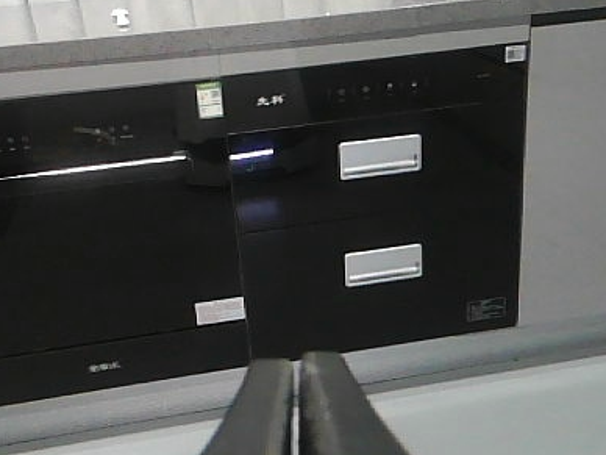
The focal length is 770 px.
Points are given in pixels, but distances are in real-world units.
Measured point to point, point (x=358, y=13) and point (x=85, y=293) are 0.73 meters apart.
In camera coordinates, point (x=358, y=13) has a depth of 1.38 meters.
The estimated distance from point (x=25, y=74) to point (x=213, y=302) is 0.56 meters.
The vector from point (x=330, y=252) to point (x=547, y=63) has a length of 0.55 meters.
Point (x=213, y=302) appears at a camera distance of 1.56 meters.
